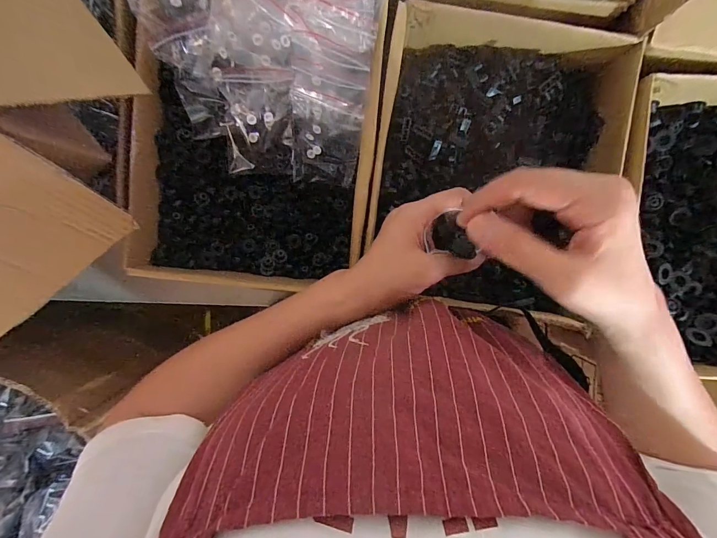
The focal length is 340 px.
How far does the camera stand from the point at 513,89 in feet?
1.272

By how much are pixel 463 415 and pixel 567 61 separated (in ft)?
1.281

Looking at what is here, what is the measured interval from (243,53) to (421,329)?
1.119 ft

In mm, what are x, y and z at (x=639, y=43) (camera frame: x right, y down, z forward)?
(278, -223, 337)

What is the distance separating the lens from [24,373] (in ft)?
1.272

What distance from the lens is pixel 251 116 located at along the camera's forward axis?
37.1 centimetres

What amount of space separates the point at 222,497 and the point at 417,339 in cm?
13.3

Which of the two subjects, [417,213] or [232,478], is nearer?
[232,478]

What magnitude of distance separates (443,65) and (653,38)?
20.3 centimetres

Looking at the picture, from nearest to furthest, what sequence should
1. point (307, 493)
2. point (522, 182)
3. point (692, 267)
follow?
point (307, 493)
point (522, 182)
point (692, 267)

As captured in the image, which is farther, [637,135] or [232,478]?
[637,135]

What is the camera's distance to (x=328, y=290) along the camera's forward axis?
29.6cm

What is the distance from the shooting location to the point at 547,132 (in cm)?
39.7

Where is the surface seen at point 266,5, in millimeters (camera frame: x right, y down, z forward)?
(-85, -243, 314)

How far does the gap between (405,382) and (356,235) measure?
0.197 m

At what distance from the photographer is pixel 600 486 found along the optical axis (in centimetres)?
15.7

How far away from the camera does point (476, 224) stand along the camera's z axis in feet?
0.715

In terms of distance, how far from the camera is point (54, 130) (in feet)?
0.977

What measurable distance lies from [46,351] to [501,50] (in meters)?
0.622

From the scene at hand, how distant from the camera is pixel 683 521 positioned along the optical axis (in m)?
0.148

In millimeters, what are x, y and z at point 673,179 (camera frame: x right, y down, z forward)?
(385, -109, 417)

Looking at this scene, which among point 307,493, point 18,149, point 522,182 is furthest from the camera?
point 18,149
